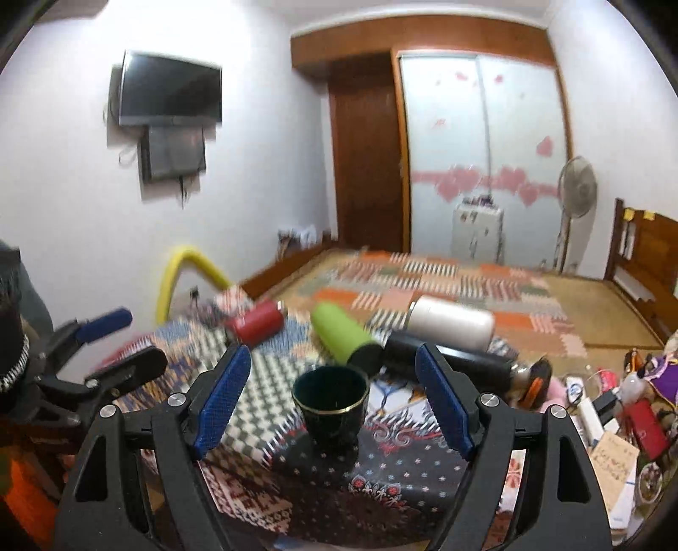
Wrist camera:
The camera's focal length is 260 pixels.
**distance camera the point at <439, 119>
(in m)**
1.76 metres

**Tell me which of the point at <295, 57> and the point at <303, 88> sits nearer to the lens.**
The point at <295, 57>

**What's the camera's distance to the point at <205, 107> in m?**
1.18 metres

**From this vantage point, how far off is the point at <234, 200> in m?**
1.68 metres

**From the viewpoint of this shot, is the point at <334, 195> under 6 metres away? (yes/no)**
Yes

